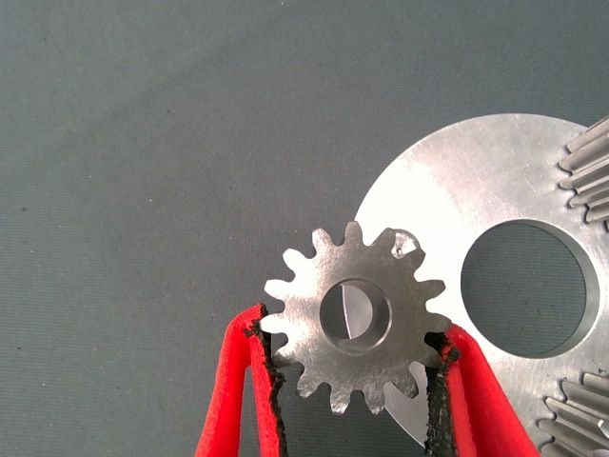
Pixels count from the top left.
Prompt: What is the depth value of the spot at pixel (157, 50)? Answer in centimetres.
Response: 16.1

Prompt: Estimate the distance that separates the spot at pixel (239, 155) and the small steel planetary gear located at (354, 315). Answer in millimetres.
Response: 77

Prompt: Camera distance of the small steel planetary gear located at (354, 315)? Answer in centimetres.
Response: 12.8

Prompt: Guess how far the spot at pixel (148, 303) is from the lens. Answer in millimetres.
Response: 143

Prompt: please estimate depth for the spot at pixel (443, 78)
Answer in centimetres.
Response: 15.0

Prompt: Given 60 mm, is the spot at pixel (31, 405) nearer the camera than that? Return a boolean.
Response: False

